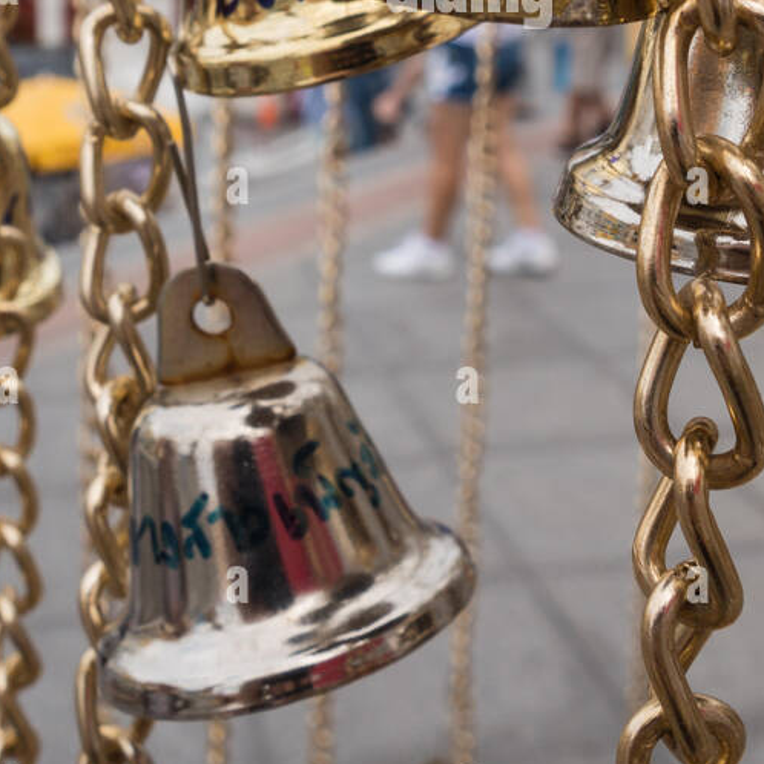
### Does the silver bell near <263, 525> surpass 9cm in width?
No

### Please tell me the depth of the silver bell near <263, 525> as seen from the camera. Measure in centimetres.
24.5

